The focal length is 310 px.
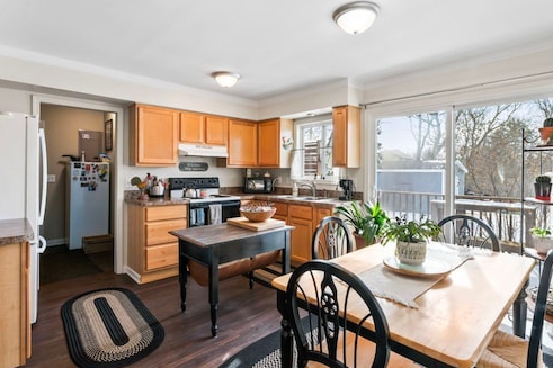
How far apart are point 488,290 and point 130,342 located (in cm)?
244

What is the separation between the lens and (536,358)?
1.34 m

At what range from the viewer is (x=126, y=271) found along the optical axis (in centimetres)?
404

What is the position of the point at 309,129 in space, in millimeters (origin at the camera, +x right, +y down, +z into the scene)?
(525, -879, 4939)

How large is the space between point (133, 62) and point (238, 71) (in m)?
1.12

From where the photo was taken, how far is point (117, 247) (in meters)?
4.03

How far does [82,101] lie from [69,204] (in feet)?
7.52

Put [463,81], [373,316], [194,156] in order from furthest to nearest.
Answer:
[194,156]
[463,81]
[373,316]

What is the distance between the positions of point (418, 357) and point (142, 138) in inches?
146

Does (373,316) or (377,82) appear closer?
(373,316)

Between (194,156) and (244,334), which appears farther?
(194,156)

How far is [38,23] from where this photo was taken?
93.3 inches

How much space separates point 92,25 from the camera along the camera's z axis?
240 cm

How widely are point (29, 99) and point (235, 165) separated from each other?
8.79 feet

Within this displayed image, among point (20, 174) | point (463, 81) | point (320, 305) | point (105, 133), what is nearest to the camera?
point (320, 305)

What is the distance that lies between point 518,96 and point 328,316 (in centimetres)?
300

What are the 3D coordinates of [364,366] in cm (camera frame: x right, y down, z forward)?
(38, 79, 139)

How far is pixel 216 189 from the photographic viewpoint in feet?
16.2

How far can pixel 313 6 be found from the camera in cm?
210

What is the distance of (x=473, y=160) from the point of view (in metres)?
3.27

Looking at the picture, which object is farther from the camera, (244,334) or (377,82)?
(377,82)

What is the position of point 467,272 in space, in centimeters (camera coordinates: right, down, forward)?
(107, 49, 176)

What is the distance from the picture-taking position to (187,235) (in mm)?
2597
